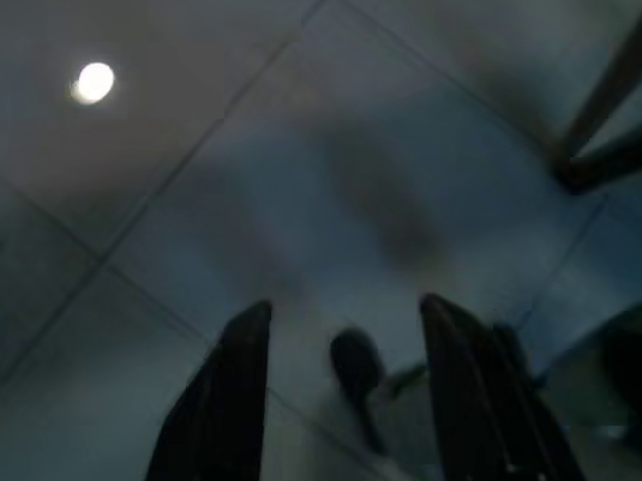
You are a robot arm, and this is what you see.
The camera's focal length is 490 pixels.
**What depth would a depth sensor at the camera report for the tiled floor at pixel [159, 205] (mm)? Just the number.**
724

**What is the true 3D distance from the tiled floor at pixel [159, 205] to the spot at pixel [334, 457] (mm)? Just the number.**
439

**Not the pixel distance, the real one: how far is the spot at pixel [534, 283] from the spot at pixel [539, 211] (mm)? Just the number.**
126

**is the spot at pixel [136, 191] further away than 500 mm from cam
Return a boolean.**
True

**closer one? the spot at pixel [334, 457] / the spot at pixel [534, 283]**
spot at pixel [334, 457]

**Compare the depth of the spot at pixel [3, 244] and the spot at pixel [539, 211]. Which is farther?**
spot at pixel [539, 211]

